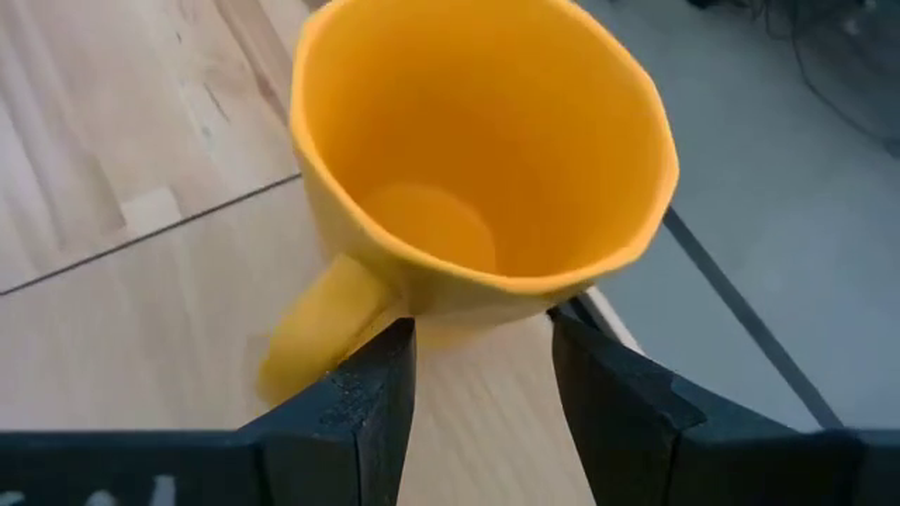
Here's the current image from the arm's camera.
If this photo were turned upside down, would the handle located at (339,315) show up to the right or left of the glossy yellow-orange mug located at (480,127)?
Right.
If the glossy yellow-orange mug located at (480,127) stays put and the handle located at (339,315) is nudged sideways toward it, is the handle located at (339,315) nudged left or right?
Right.
